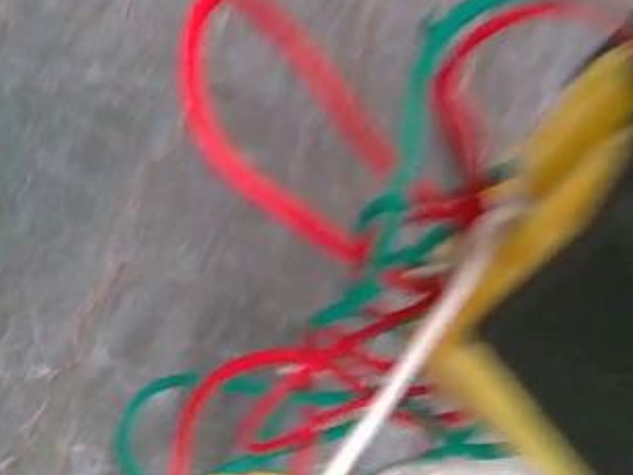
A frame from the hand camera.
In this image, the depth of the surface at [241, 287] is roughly 9.3 in.
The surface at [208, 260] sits 9.3 in from the camera.
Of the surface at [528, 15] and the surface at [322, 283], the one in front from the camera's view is the surface at [322, 283].
